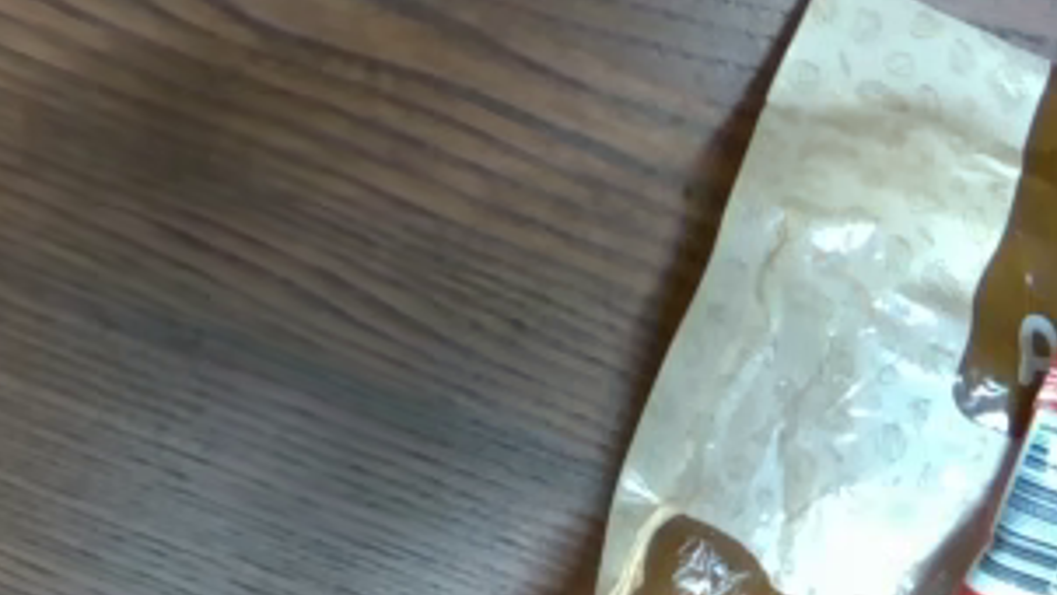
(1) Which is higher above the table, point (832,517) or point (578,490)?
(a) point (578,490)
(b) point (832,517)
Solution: (b) point (832,517)
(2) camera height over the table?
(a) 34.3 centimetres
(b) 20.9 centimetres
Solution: (b) 20.9 centimetres
